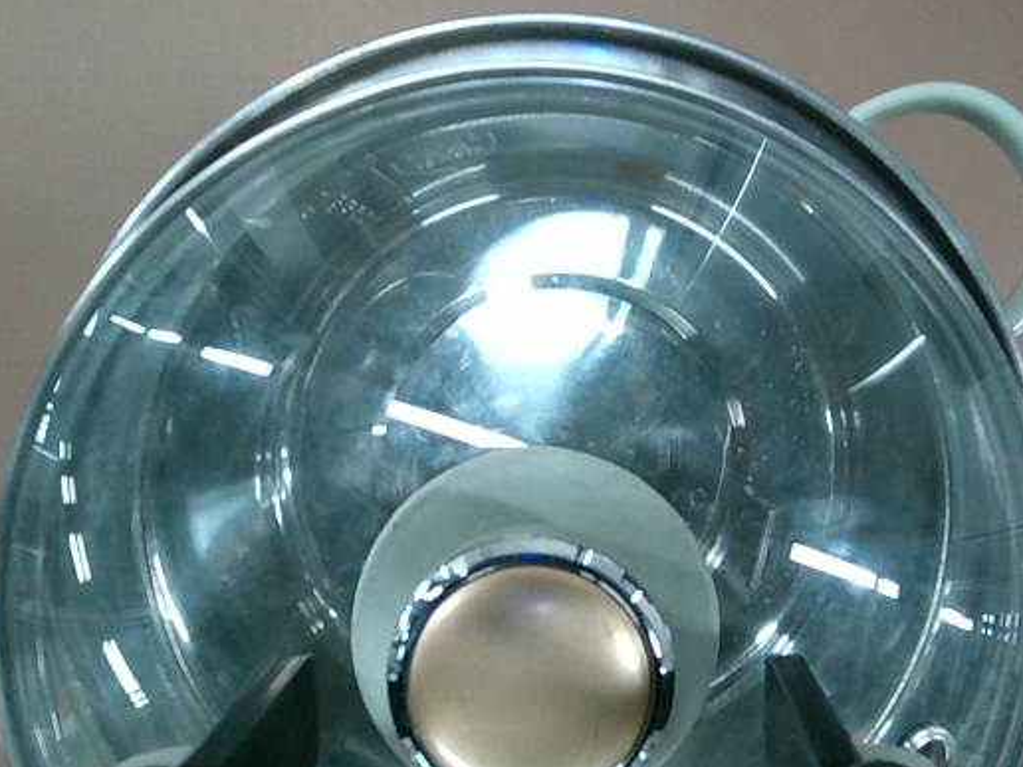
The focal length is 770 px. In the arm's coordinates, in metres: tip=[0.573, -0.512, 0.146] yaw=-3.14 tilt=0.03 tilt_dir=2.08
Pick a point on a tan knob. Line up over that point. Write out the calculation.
Tan knob: at (526, 682)
Going straight down, the gripper lands at: (542, 671)
Offset right in the image: about 0.000 m
Offset up in the image: about 0.019 m
Image right, in the arm's axes = (cos(yaw), sin(yaw)) = (cos(-3.14), sin(-3.14)) = (-1.000, -0.002)
Image up, in the arm's axes = (-sin(yaw), cos(yaw)) = (0.002, -1.000)
Move = offset right * image right + offset up * image up = 0.000 * (-1.000, -0.002) + 0.019 * (0.002, -1.000) = (0.000, -0.019) m
Target = tip + move = (0.573, -0.512) + (0.000, -0.019) = (0.573, -0.531) m
Distance to move = sqrt(0.000^2 + (-0.019)^2) = 0.019 m
Lined up to begin with (within 0.02 m)? 0.019 < 0.02, so yes
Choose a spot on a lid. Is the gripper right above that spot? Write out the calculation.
Lid: at (546, 292)
Going straight down, the gripper lands at: (542, 671)
Offset right in the image: about 0.002 m
Offset up in the image: about 0.081 m
Image right, in the arm's axes = (cos(yaw), sin(yaw)) = (cos(-3.14), sin(-3.14)) = (-1.000, -0.002)
Image up, in the arm's axes = (-sin(yaw), cos(yaw)) = (0.002, -1.000)
Move = offset right * image right + offset up * image up = 0.002 * (-1.000, -0.002) + 0.081 * (0.002, -1.000) = (-0.002, -0.081) m
Target = tip + move = (0.573, -0.512) + (-0.002, -0.081) = (0.571, -0.593) m
Distance to move = sqrt((-0.002)^2 + (-0.081)^2) = 0.081 m
Lined up (within 0.02 m)? 0.081 >= 0.02, so no
